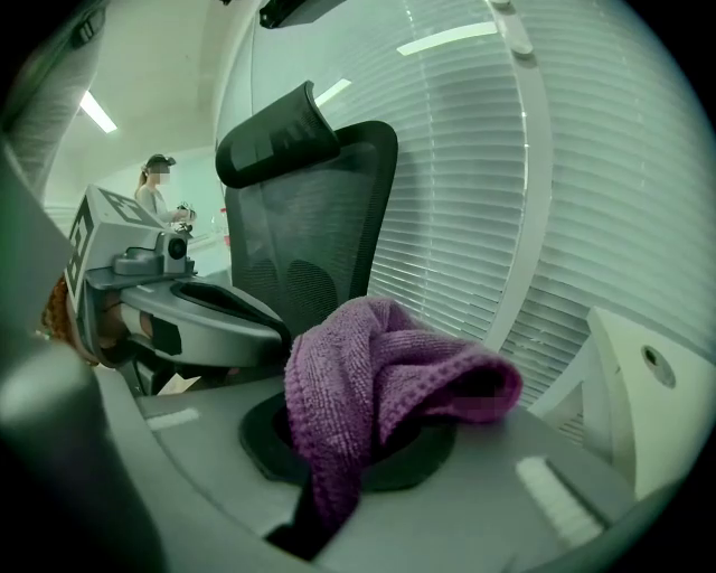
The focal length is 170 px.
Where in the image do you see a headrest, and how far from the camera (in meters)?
(275, 141), 0.263 meters

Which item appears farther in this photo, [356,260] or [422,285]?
[422,285]

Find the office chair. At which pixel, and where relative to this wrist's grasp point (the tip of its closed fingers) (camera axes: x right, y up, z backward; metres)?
(320, 235), offset (-0.068, 0.151, -0.229)

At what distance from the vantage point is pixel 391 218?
365mm

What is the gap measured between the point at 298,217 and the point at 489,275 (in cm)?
39.7

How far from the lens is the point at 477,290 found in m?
0.28

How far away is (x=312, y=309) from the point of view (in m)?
0.38

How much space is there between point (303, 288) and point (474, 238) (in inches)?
14.18

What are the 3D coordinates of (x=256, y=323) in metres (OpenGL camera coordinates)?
(-0.061, -0.025, -0.092)

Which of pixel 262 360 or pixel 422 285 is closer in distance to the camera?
pixel 262 360

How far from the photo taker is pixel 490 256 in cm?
24.1

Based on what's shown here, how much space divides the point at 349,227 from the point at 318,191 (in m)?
0.11

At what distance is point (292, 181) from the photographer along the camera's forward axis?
333 mm

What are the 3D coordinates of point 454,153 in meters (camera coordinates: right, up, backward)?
(0.163, 0.215, -0.217)

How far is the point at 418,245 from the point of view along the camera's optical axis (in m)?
0.34

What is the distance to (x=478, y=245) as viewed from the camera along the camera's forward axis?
251 millimetres

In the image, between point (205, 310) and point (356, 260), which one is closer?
point (205, 310)

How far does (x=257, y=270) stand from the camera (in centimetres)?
42.2

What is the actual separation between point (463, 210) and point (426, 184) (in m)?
0.09
